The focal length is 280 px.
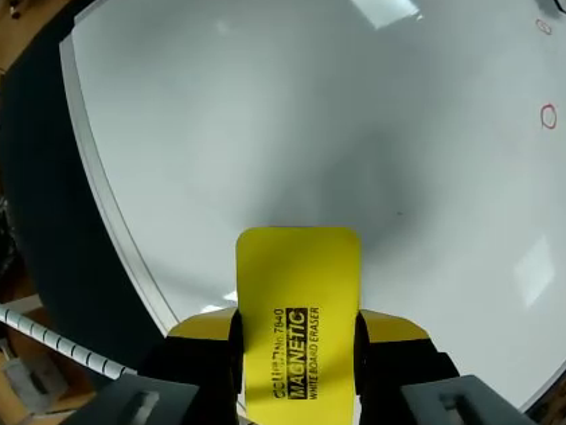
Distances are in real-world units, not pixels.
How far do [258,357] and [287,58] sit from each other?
17.2 centimetres

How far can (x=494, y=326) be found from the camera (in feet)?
0.533

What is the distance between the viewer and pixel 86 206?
17.7 cm

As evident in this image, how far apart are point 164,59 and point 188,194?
0.102 metres

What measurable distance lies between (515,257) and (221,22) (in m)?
0.285

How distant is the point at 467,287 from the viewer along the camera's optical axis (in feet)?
0.537

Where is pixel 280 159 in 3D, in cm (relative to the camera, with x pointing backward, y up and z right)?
(-16.9, 3.2, -0.2)

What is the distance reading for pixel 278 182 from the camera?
0.169 metres

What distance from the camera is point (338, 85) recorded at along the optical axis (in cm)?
16.7

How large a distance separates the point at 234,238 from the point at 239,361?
8.9 centimetres

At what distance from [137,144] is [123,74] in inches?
2.46

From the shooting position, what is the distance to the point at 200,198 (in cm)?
17.2

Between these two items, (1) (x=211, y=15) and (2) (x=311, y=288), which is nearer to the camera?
(2) (x=311, y=288)

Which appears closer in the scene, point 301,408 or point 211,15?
point 301,408

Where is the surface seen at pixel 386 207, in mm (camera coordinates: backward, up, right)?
(-166, 2, 63)

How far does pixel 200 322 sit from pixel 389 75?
179mm

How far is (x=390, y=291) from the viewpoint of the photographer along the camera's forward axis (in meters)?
0.167

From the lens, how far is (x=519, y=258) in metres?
0.161

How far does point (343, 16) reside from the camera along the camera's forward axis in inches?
6.51

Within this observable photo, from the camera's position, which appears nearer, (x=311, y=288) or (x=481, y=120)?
(x=311, y=288)

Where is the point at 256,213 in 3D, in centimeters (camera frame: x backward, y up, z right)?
(-17.0, 0.0, -1.6)
